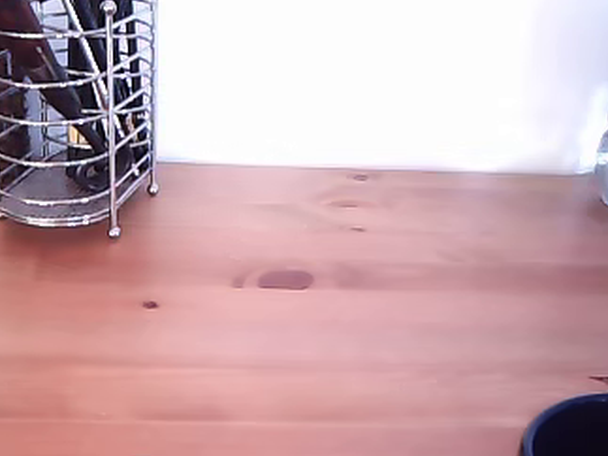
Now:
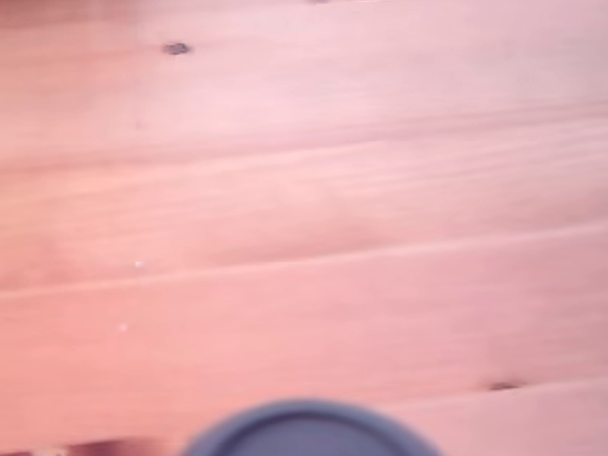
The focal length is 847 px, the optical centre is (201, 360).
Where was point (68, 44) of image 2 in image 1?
[91, 294]
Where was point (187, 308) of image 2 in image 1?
[121, 436]
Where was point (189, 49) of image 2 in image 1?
[156, 306]
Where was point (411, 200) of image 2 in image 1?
[246, 400]
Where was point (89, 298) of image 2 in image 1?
[76, 427]
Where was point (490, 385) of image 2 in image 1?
out of view
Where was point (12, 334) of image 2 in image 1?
[37, 438]
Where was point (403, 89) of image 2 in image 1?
[265, 343]
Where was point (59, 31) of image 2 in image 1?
[88, 286]
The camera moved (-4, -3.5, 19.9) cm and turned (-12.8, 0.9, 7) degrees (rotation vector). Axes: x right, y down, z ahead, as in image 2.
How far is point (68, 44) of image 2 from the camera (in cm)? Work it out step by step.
In image 1: (91, 294)
Lens distortion: small
Without the rotation = (91, 294) rotated by (12.8, -0.9, -7) degrees = (53, 113)
Parallax in y = 113 − 44 = 69 px
Pixels from centre = 113 − 360 = -247 px
Depth = (focal length × move down − pixels from centre × move ahead) ÷ parallax = (847 × (-3.5) − (-247) × 19.9) ÷ 69 = (-2964.5 − (-4915.3)) ÷ 69 = 1950.8 ÷ 69 = 28.3 cm
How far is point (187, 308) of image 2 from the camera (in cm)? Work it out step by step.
In image 1: (121, 436)
Lens distortion: small
Without the rotation = (121, 436) rotated by (12.8, -0.9, -7) degrees = (106, 256)
Parallax in x = 106 − 187 = -81 px
Pixels from centre = 106 − 201 = -95 px
Depth = (focal length × move right − pixels from centre × move ahead) ÷ parallax = (847 × (-4) − (-95) × 19.9) ÷ (-81) = (-3388 − (-1890.5)) ÷ (-81) = -1497.5 ÷ (-81) = 18.5 cm
